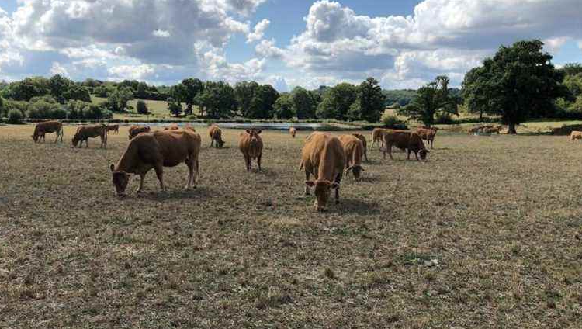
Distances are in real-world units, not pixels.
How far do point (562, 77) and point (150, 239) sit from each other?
202 ft

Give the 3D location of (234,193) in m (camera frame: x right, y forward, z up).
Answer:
(-1.97, 13.62, -1.02)

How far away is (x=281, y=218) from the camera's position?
1044 centimetres

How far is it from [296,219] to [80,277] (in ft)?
17.4

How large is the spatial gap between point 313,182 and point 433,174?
9.96m

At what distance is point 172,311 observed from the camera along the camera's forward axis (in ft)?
18.4

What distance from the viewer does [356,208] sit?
1175 centimetres

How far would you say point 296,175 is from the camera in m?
17.7

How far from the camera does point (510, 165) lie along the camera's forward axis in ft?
71.2

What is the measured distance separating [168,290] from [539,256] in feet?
23.8

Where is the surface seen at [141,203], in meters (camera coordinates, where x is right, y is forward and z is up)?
(-4.51, 11.72, -1.18)

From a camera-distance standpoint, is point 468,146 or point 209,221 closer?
point 209,221

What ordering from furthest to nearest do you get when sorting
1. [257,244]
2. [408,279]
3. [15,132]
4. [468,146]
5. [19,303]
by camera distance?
[15,132] → [468,146] → [257,244] → [408,279] → [19,303]

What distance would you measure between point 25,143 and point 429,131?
105 ft

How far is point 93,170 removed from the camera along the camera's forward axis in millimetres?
17793

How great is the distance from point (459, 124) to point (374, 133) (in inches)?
2118

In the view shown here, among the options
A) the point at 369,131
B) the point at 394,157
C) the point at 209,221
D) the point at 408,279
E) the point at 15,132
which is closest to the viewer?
the point at 408,279

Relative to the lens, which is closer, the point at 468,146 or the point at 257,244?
the point at 257,244

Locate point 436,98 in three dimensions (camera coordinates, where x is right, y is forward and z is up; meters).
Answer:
(29.33, 78.46, 13.37)

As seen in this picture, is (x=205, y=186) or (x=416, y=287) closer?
(x=416, y=287)

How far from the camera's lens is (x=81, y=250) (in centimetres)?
786

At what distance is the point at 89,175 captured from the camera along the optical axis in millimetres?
16310

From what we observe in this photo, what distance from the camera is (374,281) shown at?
6682 millimetres
